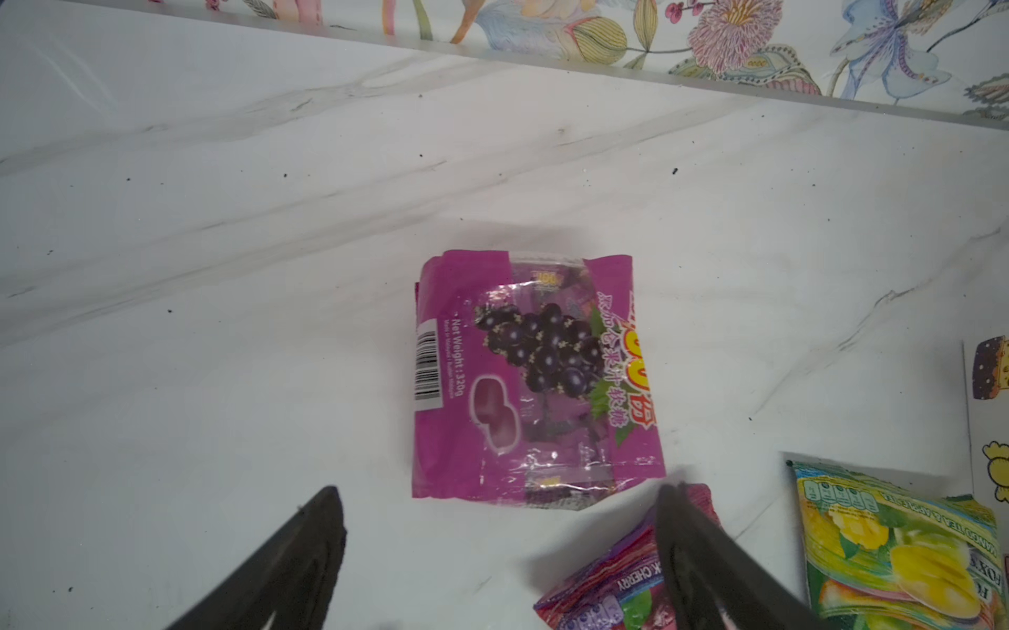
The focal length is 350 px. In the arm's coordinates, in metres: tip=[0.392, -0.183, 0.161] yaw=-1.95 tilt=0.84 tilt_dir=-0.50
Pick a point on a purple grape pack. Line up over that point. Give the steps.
Purple grape pack: at (534, 371)
Where the gripper would land: (476, 481)
Offset right in the picture ≈ 0.032 m
Offset up in the picture ≈ 0.053 m
Picture right, in the arm's axes = (cos(yaw), sin(yaw)) = (cos(-1.95), sin(-1.95)) = (-0.370, -0.929)
Picture up, in the arm's axes = (-sin(yaw), cos(yaw)) = (0.929, -0.370)
Move = offset right × picture right + offset up × picture up = 0.032 × (-0.370, -0.929) + 0.053 × (0.929, -0.370) = (0.037, -0.049) m
Target = tip + move = (0.392, -0.183) + (0.037, -0.049) = (0.429, -0.232) m
Distance to move = √(0.037² + (-0.049)²) = 0.061 m
Lined up to begin with (within 0.02 m)? 0.061 ≥ 0.02, so no
